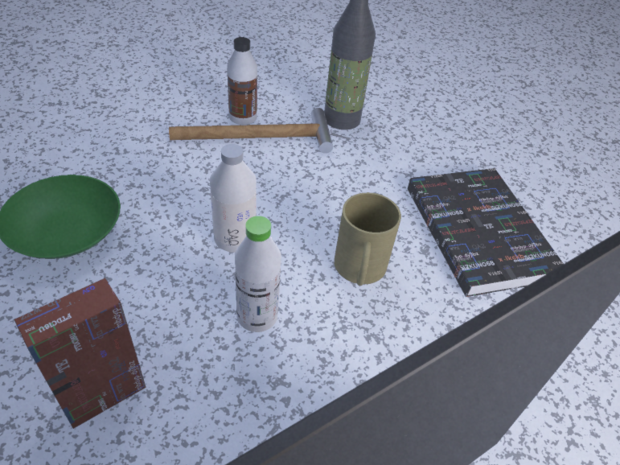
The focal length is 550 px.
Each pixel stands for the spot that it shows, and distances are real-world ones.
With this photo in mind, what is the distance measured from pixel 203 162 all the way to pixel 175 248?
0.209 metres

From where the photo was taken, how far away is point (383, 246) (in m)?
0.772

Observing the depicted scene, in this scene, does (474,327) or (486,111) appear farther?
(486,111)

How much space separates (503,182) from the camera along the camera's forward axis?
3.203 ft

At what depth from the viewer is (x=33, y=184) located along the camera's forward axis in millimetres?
864

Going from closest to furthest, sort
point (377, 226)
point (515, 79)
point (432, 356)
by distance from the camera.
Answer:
point (432, 356) < point (377, 226) < point (515, 79)

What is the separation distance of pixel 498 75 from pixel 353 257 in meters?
0.737

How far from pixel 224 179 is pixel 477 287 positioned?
403 millimetres

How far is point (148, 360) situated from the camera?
71.4 cm

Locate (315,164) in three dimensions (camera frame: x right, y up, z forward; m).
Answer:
(0.010, 0.125, 1.011)

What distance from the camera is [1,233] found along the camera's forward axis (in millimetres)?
792

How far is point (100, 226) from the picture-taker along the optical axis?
0.858 metres

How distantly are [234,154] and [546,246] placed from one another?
1.680 ft

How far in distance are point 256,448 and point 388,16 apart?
141.5 cm

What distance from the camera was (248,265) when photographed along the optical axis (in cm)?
66.0

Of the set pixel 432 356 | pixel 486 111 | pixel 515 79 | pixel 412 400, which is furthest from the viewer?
pixel 515 79

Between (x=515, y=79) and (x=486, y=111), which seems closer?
(x=486, y=111)

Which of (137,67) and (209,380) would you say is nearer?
(209,380)

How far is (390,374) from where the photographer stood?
0.767ft

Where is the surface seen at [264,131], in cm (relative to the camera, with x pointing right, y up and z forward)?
(-8.6, 19.0, 103.4)

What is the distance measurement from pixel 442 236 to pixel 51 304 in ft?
1.891

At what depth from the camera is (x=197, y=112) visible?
1.093 m

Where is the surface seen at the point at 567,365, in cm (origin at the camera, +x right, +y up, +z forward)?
(35.5, -18.3, 75.8)
